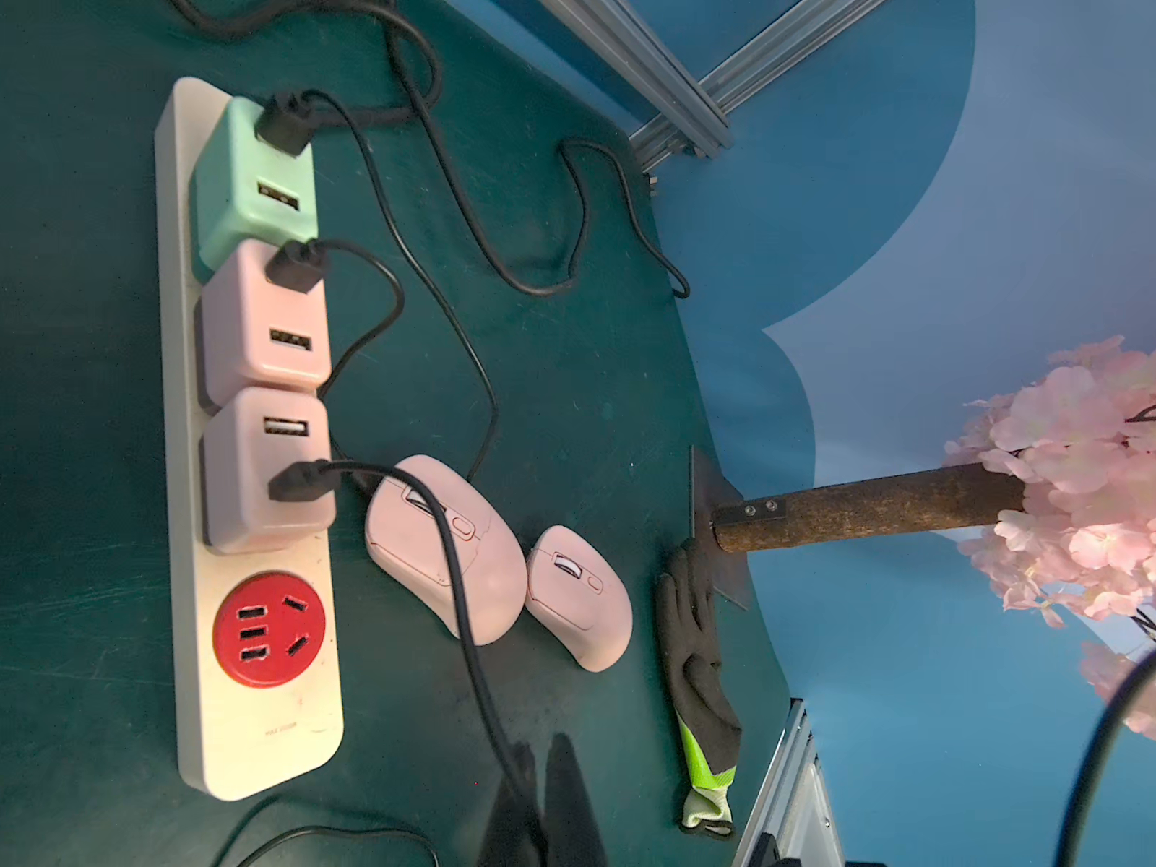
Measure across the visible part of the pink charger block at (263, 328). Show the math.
True size ~ 4.1 cm
Endpoints: (254, 240), (269, 386)
Size in the image = sqrt((269 - 254)**2 + (386 - 240)**2) = 147 px
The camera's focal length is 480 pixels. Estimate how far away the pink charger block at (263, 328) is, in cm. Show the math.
Distance from the camera = focal length * true size / size in the image = 480 * 4.1 / 147 = 13.4 cm
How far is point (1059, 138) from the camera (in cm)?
42.3
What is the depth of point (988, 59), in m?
0.43
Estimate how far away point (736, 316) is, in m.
0.59
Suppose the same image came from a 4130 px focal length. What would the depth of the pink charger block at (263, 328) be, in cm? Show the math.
Distance from the camera = focal length * true size / size in the image = 4130 * 4.1 / 147 = 115.2 cm
